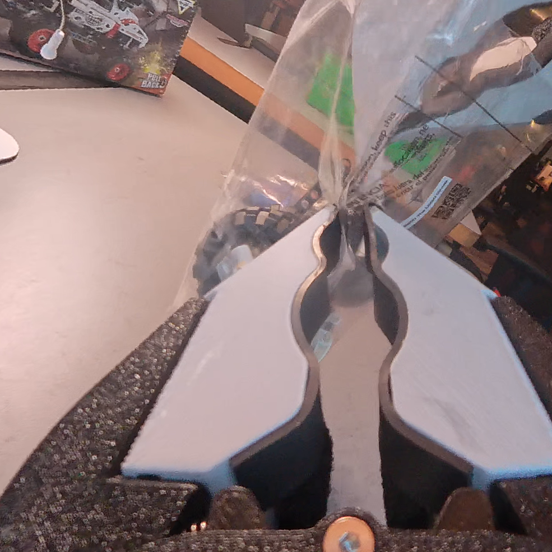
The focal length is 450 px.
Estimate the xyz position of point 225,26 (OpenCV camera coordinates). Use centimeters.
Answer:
(-10.1, -54.2, 99.9)

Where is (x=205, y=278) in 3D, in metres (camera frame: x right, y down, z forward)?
(-0.026, 0.001, 0.186)

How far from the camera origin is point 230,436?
0.072 m

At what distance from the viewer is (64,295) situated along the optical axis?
297mm

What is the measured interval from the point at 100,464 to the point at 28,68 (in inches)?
22.00

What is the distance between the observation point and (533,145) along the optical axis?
0.140 meters

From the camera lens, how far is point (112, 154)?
0.460m

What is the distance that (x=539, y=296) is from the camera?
123.1 cm

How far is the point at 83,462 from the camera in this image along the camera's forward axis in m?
0.072

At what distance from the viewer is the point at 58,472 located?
7.1 centimetres

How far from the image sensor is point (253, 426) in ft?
0.238

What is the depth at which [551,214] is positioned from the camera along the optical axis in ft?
4.645

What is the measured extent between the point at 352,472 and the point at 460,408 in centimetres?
23.7

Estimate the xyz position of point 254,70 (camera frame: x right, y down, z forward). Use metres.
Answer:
(-0.032, -0.369, 0.818)
